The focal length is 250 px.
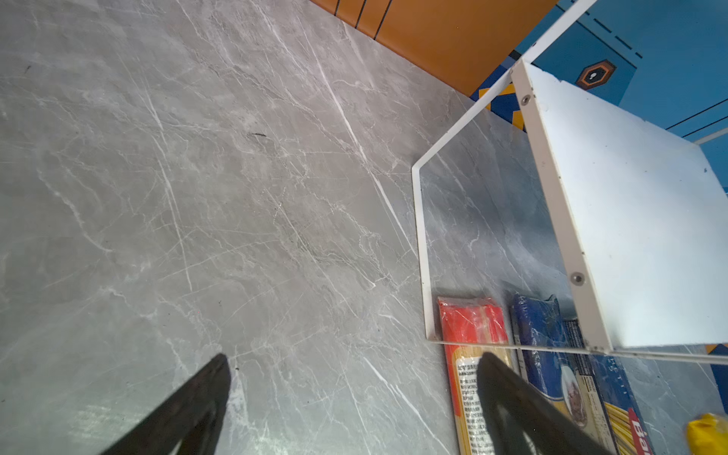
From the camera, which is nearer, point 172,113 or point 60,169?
point 60,169

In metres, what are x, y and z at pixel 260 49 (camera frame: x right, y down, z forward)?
(-0.121, -0.205, 0.322)

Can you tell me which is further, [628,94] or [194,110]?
[628,94]

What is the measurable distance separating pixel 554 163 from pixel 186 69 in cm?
35.6

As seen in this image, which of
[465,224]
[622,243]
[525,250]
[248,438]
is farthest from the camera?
[525,250]

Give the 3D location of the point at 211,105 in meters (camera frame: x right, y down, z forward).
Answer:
(-0.156, -0.119, 0.275)

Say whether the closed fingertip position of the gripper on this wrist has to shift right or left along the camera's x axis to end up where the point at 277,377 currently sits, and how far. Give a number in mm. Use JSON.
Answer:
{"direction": "left", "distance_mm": 67}

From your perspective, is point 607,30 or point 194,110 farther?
point 607,30

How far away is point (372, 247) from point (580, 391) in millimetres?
285

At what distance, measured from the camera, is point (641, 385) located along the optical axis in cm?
38.0

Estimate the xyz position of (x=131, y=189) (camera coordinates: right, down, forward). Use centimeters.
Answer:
(-19.6, -2.8, 22.2)

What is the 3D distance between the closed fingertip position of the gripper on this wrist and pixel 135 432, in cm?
6.3

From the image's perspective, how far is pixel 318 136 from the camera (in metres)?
0.31

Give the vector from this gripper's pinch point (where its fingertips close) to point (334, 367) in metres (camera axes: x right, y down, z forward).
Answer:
(-0.020, 0.074, 0.141)

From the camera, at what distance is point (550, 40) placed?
191 mm

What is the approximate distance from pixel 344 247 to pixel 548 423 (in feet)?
0.73

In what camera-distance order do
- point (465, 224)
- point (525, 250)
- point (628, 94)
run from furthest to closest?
point (628, 94) → point (525, 250) → point (465, 224)

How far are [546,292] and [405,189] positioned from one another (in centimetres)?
25.3

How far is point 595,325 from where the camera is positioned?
0.14 m

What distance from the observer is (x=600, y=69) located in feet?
1.32

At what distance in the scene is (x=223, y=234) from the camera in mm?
238

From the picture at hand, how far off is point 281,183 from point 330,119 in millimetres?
109

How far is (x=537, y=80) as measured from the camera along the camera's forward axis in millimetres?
203

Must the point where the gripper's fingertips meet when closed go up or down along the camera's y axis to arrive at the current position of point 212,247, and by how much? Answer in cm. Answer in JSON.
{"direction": "up", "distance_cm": 3.0}

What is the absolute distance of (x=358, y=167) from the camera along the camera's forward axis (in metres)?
0.32

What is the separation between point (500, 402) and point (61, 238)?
298 millimetres

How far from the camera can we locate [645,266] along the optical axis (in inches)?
6.76
